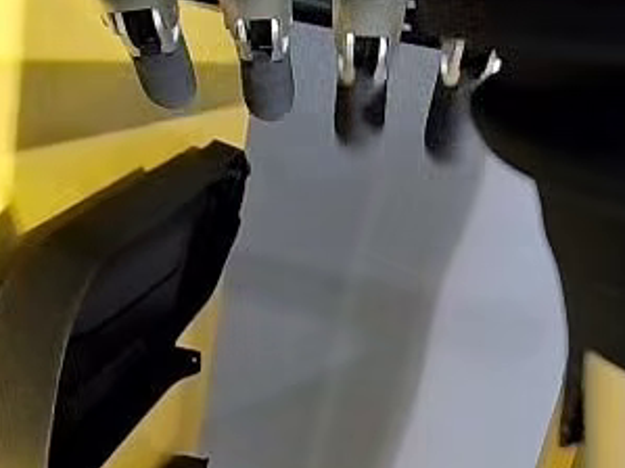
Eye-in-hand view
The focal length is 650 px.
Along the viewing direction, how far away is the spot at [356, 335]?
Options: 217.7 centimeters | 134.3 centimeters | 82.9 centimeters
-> 82.9 centimeters
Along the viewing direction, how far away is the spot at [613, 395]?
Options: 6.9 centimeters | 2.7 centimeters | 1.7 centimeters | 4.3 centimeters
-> 6.9 centimeters
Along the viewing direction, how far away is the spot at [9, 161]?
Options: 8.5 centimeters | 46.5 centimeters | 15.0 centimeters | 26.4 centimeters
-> 26.4 centimeters
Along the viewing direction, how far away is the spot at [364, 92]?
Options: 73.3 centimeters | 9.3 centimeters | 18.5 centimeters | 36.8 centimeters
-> 18.5 centimeters
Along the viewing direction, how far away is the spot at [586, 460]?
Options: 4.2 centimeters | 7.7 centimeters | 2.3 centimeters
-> 7.7 centimeters
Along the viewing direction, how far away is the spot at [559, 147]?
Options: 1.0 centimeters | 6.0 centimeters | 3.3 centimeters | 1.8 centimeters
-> 6.0 centimeters
